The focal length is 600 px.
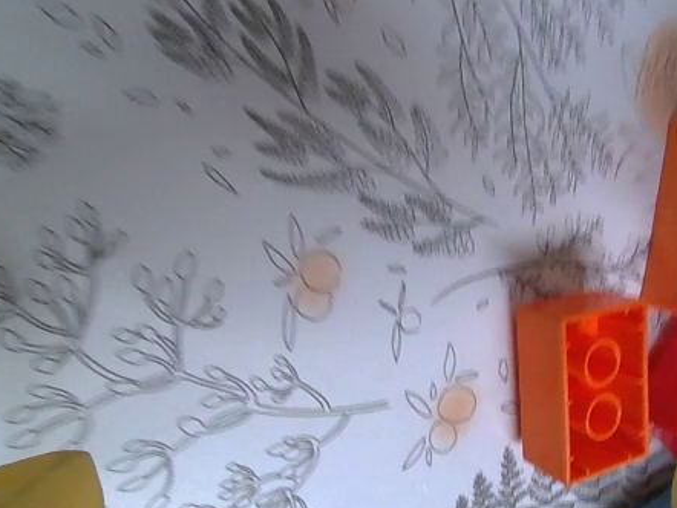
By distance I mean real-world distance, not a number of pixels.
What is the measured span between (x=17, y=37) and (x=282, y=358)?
8.9 centimetres

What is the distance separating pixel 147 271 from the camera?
0.445 ft

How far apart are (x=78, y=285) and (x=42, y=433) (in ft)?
0.108

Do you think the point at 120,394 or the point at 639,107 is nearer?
the point at 120,394

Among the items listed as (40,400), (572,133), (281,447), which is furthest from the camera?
(572,133)

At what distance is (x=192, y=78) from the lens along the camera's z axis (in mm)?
135

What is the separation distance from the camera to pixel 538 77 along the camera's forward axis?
16.9 cm

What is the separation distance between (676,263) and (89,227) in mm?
169

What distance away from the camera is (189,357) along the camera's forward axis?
0.462ft

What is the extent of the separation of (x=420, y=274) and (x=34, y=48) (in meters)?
0.103

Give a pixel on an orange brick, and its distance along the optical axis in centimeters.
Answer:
(588, 386), 16.4 centimeters

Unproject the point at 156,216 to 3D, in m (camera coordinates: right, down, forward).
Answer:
(-0.040, -0.008, 0.135)

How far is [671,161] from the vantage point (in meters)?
0.188

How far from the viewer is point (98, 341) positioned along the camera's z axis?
0.133 m

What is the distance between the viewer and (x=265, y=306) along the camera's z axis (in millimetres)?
146

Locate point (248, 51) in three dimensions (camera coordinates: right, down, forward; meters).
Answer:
(-0.020, -0.047, 0.139)

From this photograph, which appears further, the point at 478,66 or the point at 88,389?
the point at 478,66

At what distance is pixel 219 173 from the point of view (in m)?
0.139
